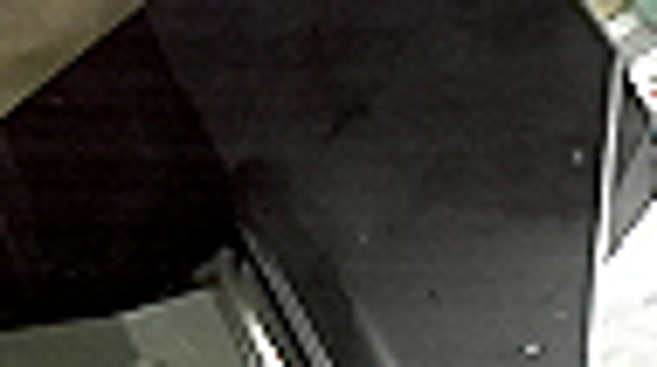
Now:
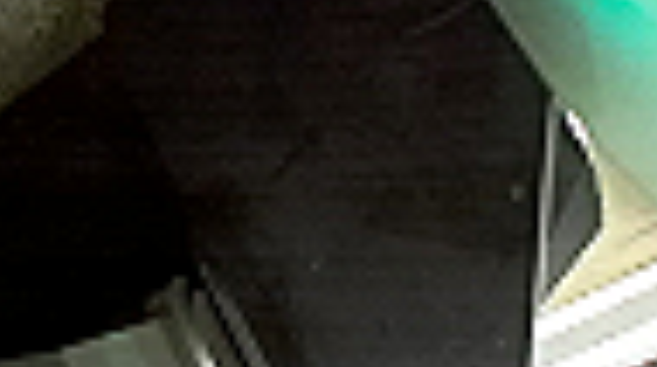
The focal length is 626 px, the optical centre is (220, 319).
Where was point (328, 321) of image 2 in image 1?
[378, 292]
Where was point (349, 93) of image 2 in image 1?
[399, 59]
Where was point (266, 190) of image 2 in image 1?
[313, 160]
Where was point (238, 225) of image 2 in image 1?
[285, 195]
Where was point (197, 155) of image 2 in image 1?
[242, 126]
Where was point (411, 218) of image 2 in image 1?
[465, 185]
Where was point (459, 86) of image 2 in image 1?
[516, 48]
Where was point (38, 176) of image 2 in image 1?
[79, 153]
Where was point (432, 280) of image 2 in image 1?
[487, 248]
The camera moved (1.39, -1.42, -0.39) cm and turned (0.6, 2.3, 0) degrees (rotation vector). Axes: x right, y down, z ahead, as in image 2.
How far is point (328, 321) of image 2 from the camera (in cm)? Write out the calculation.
In image 1: (378, 292)
Lens distortion: small
Corrected for the turn = (378, 292) rotated by (-0.6, -2.3, 0) degrees = (351, 299)
Shift in x = 351 − 328 = 23 px
Pixels from centre = 351 − 220 = 131 px
Depth = (focal length × move right − pixels from centre × move ahead) / shift = (626 × 1.39 − 131 × (-0.39)) / 23 = (870.14 − (-51.09)) / 23 = 921.23 / 23 = 40.1 cm
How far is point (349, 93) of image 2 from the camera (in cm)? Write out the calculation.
In image 1: (399, 59)
Lens distortion: small
Corrected for the turn = (399, 59) rotated by (-0.6, -2.3, 0) degrees = (371, 69)
Shift in y = 69 − 93 = -24 px
Pixels from centre = 69 − 319 = -250 px
Depth = (focal length × move down − pixels from centre × move ahead) / shift = (626 × (-1.42) − (-250) × (-0.39)) / (-24) = (-888.92 − 97.5) / (-24) = -986.42 / (-24) = 41.1 cm
